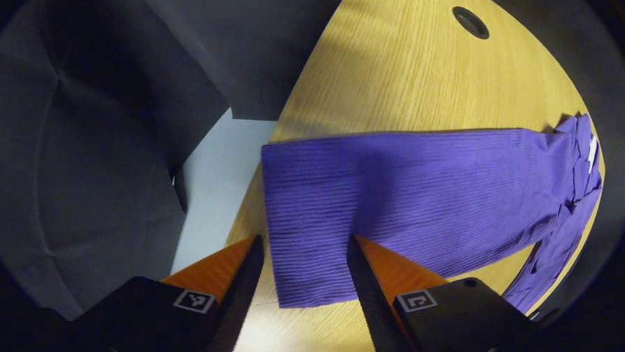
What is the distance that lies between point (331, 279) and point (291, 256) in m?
0.034

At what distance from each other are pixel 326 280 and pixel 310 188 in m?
0.072

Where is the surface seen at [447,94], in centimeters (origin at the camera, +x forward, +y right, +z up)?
(14.2, 10.7, 6.9)

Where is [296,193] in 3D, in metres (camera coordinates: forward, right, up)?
(0.133, -0.010, -0.012)

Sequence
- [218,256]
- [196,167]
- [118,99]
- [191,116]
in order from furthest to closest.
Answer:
[196,167]
[191,116]
[118,99]
[218,256]

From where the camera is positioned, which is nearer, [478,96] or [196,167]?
[478,96]

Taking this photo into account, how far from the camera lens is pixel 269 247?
136 millimetres

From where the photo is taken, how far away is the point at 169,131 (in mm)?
517

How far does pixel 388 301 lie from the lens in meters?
0.073

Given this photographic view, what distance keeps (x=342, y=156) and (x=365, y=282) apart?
0.084 meters

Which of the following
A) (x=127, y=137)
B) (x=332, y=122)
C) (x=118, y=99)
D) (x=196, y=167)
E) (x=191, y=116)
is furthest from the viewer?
(x=196, y=167)

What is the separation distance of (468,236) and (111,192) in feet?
1.854

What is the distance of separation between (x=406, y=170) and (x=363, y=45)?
10.3 centimetres

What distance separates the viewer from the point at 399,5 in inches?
5.12

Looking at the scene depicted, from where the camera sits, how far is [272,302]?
141 millimetres

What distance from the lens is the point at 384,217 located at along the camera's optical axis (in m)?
0.142

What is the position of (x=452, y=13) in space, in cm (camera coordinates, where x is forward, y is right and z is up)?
(13.9, 15.5, 18.6)

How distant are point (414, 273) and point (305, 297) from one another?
0.254ft

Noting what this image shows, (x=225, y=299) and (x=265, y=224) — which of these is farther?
(x=265, y=224)

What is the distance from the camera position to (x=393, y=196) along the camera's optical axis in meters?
0.141

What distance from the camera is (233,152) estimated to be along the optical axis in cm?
75.9

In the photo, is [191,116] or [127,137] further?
[191,116]

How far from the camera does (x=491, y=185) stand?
0.511 ft
